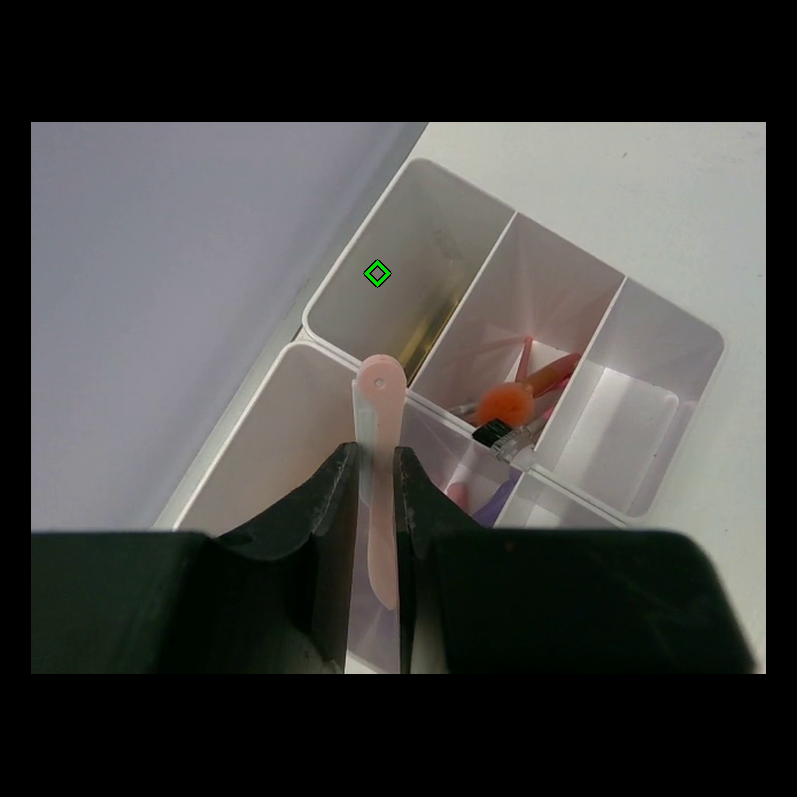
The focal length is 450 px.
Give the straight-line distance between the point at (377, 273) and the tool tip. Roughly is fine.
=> 0.10 m
